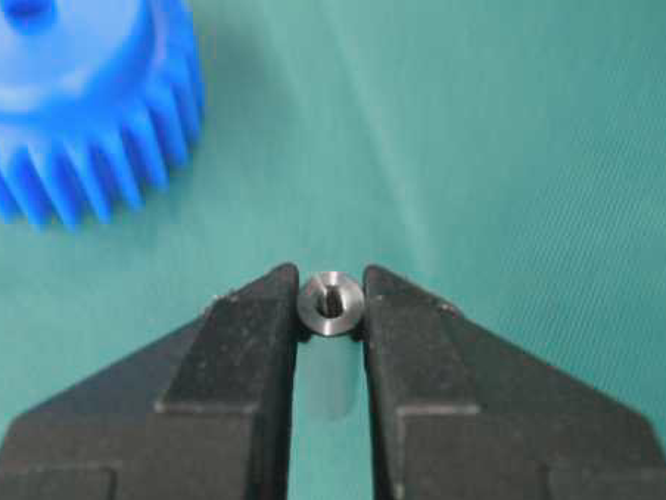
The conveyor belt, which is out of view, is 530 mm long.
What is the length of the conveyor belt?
The conveyor belt is 530 mm long.
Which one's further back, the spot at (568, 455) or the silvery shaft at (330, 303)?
That would be the silvery shaft at (330, 303).
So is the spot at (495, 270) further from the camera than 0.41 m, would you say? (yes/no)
no
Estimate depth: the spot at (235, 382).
It's 0.104 m away.
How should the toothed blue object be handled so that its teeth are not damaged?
Gently, without forcing the teeth.
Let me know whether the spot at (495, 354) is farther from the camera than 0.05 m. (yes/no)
yes
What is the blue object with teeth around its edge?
A gear.
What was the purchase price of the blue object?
The photo cannot show its price.
